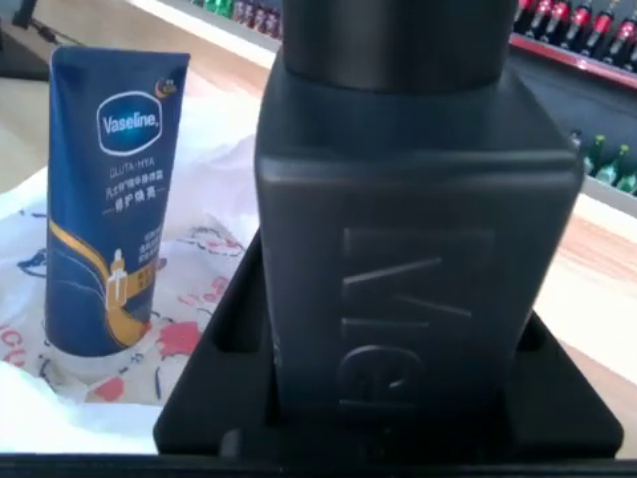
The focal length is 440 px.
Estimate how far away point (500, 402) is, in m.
0.073
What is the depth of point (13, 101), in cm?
53.1
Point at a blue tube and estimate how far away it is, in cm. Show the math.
Location: (114, 199)
Opposite edges: (48, 199), (166, 208)
Apparent size = √((166 − 48)² + (208 − 199)²) = 118 px
Physical size ≈ 6.2 cm
Depth = focal length × physical size / apparent size = 440 × 6.2 / 118 = 23.1 cm
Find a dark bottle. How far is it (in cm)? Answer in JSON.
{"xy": [413, 227], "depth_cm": 5.1}
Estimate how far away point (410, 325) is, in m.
0.062
